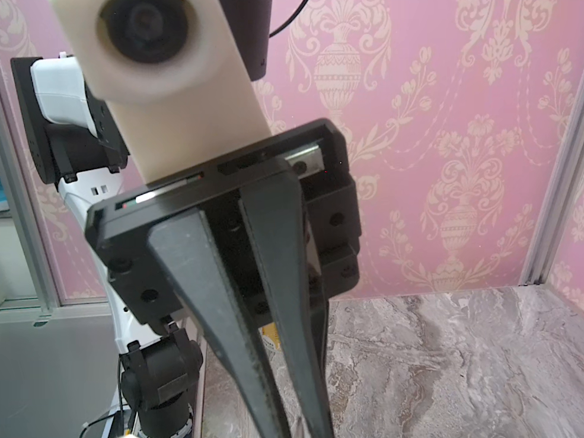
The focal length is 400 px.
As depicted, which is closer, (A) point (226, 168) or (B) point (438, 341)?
(A) point (226, 168)

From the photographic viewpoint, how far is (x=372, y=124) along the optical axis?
73.8 cm

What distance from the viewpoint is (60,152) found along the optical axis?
43.9 centimetres

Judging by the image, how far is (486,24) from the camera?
698mm

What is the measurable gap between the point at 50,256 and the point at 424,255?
737mm

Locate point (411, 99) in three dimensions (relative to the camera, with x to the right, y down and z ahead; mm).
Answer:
(215, -198, 729)

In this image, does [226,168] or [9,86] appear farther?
[9,86]

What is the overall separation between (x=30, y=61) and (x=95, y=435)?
423mm

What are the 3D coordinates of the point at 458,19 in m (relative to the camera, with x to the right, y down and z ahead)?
(0.279, -0.310, 0.690)

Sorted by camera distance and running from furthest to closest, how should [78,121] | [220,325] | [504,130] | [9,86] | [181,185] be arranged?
[504,130], [9,86], [78,121], [181,185], [220,325]

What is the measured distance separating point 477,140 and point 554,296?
0.34 metres

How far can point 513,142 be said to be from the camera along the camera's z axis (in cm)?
78.4

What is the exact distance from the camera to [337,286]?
0.18 meters

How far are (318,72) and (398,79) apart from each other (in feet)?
0.47

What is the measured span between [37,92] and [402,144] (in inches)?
22.75

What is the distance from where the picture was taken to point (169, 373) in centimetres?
44.7

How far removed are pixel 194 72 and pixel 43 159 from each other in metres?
0.40

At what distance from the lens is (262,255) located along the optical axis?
123mm

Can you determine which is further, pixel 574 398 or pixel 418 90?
pixel 418 90

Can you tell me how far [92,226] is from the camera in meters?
0.14

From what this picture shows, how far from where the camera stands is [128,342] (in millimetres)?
442

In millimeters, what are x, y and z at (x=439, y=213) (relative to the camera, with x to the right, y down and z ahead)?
(304, -9, 822)

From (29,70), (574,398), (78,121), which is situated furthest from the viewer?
(574,398)
